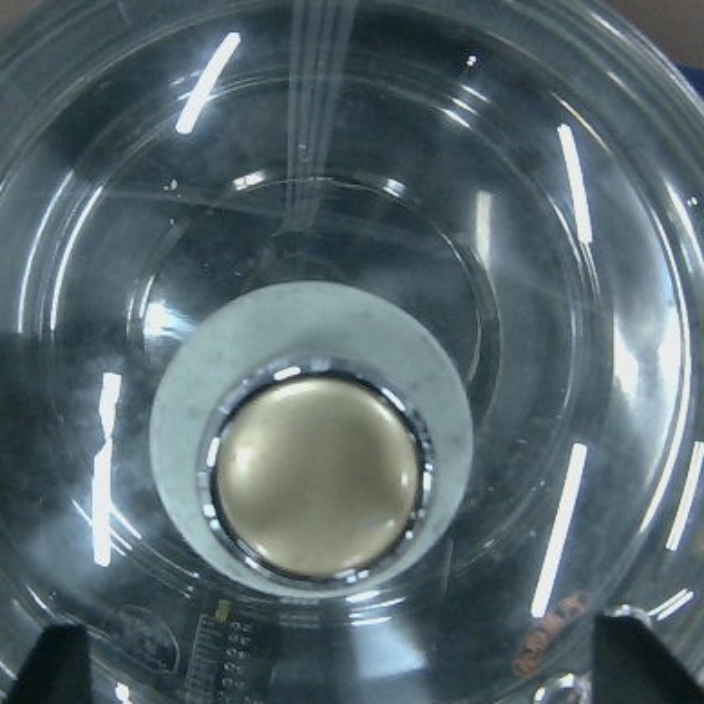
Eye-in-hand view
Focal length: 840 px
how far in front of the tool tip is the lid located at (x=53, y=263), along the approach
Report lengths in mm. About 88 mm.
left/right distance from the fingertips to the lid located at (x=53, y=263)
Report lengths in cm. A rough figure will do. Left: 7 cm.
